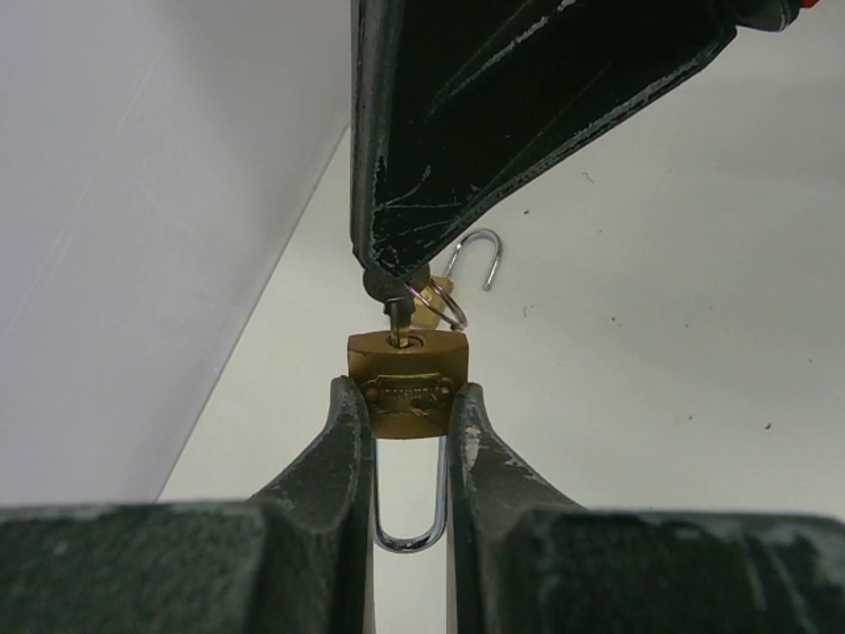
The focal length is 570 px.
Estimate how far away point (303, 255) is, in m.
0.746
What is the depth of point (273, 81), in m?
0.734
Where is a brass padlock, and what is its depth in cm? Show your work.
Pixel: (409, 379)
Endpoints: (355, 384), (465, 384)
Apparent span = 465 - 355 = 110 px
Actual span ≈ 2.7 cm
Depth = focal length · actual span / apparent span = 570 · 2.7 / 110 = 14.0 cm
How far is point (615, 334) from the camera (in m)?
0.451
